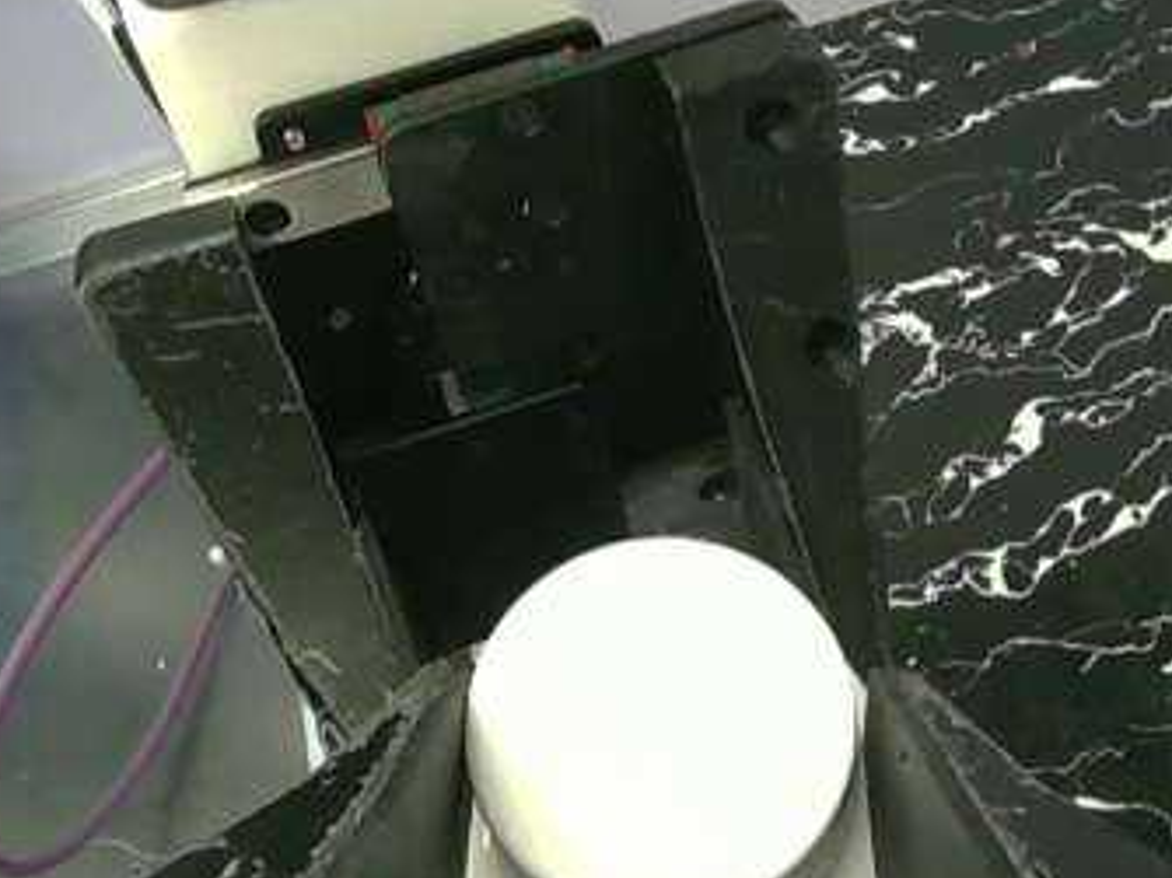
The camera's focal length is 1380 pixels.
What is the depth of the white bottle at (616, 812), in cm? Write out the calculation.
Actual span: about 4.0 cm
Edges: (475, 816), (867, 806)
Span in the image = sqrt((867 - 475)^2 + (816 - 806)^2) = 392 px
Depth = focal length * actual span / span in the image = 1380 * 4.0 / 392 = 14.1 cm
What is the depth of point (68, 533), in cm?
62.4
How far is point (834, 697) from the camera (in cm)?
14.1
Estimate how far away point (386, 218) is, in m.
0.201
